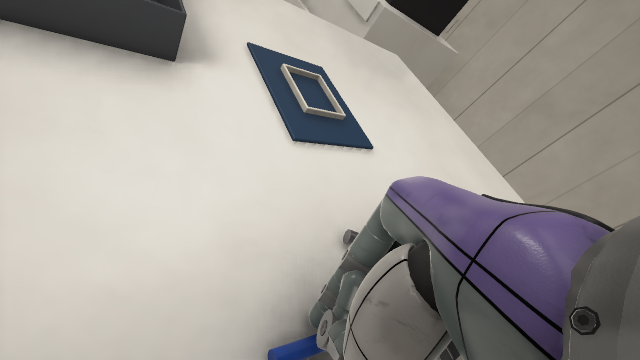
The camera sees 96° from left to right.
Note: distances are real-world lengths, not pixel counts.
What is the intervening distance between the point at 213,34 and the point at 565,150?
232.0cm

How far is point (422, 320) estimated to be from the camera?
0.079 meters

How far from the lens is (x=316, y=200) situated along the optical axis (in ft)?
0.798

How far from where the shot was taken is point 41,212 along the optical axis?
135 mm

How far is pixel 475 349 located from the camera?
60 millimetres

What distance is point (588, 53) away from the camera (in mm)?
1799

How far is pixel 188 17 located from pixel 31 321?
1.027ft

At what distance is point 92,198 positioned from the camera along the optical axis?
0.151 metres

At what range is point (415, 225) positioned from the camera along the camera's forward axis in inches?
3.77

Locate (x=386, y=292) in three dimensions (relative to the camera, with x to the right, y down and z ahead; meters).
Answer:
(0.019, 0.033, 0.085)

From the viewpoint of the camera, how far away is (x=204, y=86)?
0.847 ft

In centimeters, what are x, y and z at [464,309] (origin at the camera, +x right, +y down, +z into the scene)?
(3.1, 2.8, 6.2)

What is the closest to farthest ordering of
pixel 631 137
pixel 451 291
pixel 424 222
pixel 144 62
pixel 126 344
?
pixel 451 291, pixel 424 222, pixel 126 344, pixel 144 62, pixel 631 137

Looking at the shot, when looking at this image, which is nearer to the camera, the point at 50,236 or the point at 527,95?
the point at 50,236

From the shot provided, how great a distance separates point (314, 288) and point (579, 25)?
2551 mm

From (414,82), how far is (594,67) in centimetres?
187.8

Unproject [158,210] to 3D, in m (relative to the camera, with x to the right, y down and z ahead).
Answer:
(-0.093, 0.017, 0.166)

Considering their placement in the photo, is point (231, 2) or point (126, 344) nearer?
point (126, 344)

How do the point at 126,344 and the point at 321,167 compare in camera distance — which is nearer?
the point at 126,344

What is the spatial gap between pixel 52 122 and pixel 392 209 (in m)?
0.193

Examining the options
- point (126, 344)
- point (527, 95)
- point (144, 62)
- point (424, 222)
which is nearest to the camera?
point (424, 222)

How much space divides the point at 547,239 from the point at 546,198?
2.417 metres

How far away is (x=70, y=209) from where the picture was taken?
0.468ft
